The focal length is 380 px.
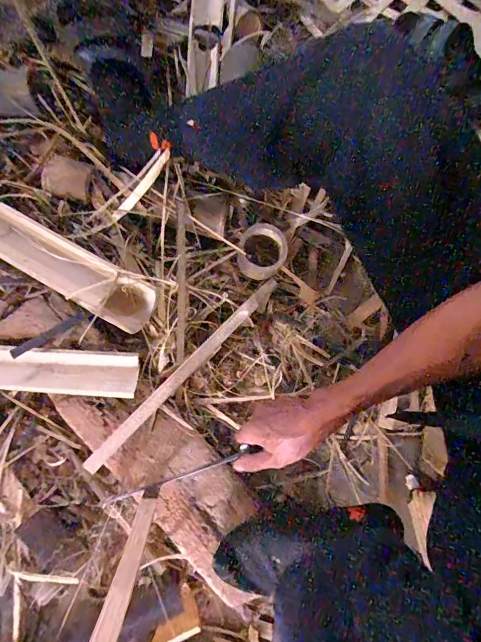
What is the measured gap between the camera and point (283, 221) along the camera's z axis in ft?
2.037

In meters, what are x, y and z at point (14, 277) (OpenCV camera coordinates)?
(-0.361, -0.070, 0.615)

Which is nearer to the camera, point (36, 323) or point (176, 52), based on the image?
point (36, 323)

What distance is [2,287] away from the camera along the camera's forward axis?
0.611 metres

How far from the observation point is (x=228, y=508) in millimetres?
525

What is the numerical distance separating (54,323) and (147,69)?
461 millimetres

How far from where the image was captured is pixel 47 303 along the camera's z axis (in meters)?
0.571

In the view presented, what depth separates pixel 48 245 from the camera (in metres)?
0.591

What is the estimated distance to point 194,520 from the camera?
52.4 centimetres

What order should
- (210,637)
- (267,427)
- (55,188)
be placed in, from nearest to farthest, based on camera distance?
(267,427) → (210,637) → (55,188)

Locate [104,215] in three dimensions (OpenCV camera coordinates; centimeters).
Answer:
(-21.6, -16.8, 60.9)

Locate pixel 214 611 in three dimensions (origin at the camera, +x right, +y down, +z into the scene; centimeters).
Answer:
(-3.7, 40.9, 54.8)

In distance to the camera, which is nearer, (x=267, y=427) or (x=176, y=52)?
(x=267, y=427)

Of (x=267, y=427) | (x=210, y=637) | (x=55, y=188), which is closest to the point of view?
(x=267, y=427)

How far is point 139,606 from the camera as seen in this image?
21.39 inches

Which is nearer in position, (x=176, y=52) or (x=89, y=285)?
(x=89, y=285)

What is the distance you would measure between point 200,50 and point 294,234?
0.369 m

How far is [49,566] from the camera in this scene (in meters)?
0.504

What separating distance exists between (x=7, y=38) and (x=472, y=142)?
2.588ft

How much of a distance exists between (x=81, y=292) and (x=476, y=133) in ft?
2.196

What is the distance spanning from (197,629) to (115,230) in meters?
0.585

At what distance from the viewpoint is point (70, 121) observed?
2.056ft

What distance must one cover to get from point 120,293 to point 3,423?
259 millimetres
